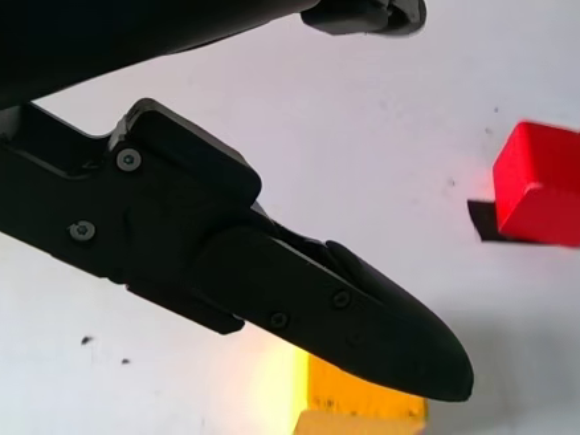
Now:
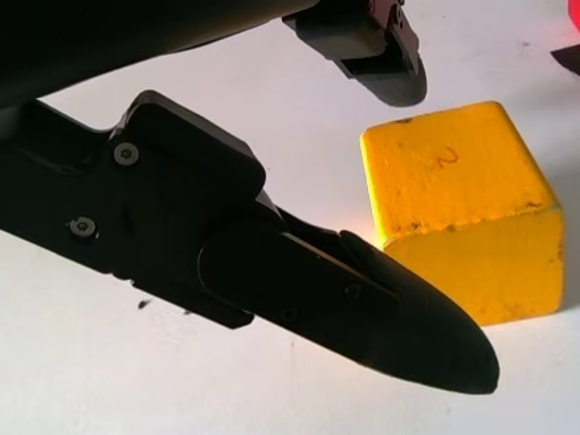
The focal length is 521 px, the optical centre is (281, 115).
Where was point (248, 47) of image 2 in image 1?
[221, 76]
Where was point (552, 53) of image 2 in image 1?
[468, 202]
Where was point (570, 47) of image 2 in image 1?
[482, 202]
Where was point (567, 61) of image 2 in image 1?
[475, 216]
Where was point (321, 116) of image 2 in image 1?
[270, 189]
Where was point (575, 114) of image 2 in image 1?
[464, 271]
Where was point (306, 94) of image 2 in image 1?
[262, 159]
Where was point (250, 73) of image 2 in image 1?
[218, 111]
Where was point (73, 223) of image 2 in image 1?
on the gripper
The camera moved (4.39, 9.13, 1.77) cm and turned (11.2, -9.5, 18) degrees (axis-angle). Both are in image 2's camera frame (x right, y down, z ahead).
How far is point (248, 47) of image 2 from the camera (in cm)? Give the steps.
Match in image 1: (221, 76)
Lens distortion: small
With the camera's turn undone = (221, 76) rotated by (-11.2, 9.5, -18) degrees = (313, 184)
Parallax in y = 184 - 47 = 137 px
Pixels from centre = 184 - 115 = 69 px
Depth = (focal length · move down - pixels from centre · move ahead) / parallax = (521 · 9.13 - 69 · 1.77) / 137 = (4756.73 - 122.13) / 137 = 4634.6 / 137 = 33.8 cm
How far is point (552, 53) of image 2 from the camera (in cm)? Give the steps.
Match in image 1: (468, 202)
Lens distortion: small
With the camera's turn undone = (468, 202) rotated by (-11.2, 9.5, -18) degrees = (621, 236)
Parallax in y = 236 - 53 = 183 px
Pixels from centre = 236 - 115 = 121 px
Depth = (focal length · move down - pixels from centre · move ahead) / parallax = (521 · 9.13 - 121 · 1.77) / 183 = (4756.73 - 214.17) / 183 = 4542.56 / 183 = 24.8 cm
